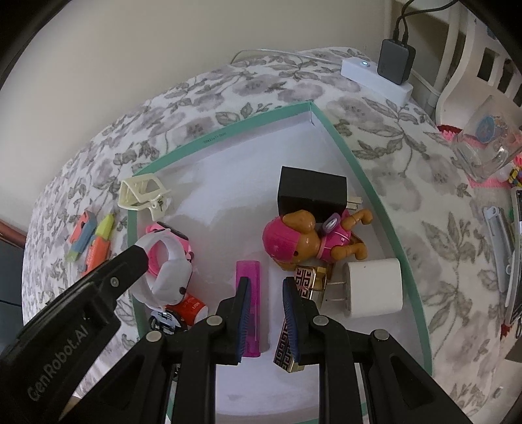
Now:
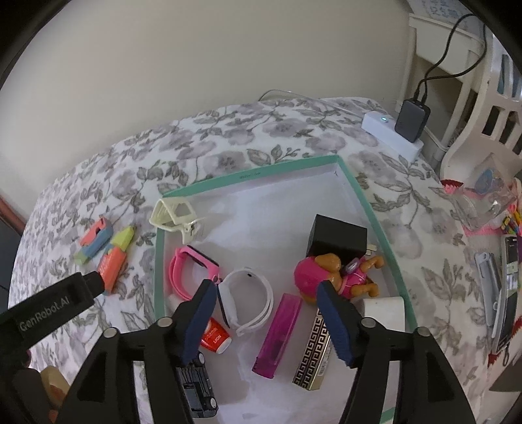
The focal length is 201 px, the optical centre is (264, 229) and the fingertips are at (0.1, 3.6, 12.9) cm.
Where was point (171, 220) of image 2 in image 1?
[136, 199]
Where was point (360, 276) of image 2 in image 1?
[343, 235]
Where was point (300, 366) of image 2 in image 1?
[279, 344]
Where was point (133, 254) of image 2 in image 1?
[115, 241]
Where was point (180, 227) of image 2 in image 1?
[148, 204]
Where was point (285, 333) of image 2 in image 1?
[256, 305]
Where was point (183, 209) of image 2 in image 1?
[152, 186]
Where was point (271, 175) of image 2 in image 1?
[238, 134]
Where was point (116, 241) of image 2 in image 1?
[99, 231]
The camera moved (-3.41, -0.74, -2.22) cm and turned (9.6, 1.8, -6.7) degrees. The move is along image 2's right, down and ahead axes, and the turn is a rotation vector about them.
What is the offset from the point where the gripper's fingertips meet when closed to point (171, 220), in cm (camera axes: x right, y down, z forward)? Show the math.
Match in image 1: (136, 199)
Lens distortion: too large to triangulate
Estimated depth: about 19.7 cm
Right of the camera: about -9.9 cm
Down from the camera: about -1.0 cm
Offset = (right, down, depth) - fingertips = (-9.9, -1.0, 19.7) - (0.1, 3.6, 12.9) = (-10.0, -4.6, 6.8) cm
Would the fingertips close on that exact spot? no
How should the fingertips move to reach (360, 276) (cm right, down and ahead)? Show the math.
Match in image 1: (343, 235)
Lens distortion: too large to triangulate
Estimated depth: about 16.0 cm
Right of the camera: about 8.5 cm
Down from the camera: about 4.1 cm
Offset = (right, down, depth) - fingertips = (8.5, 4.1, 16.0) - (0.1, 3.6, 12.9) = (8.4, 0.5, 3.1) cm
Would the fingertips close on that exact spot? no
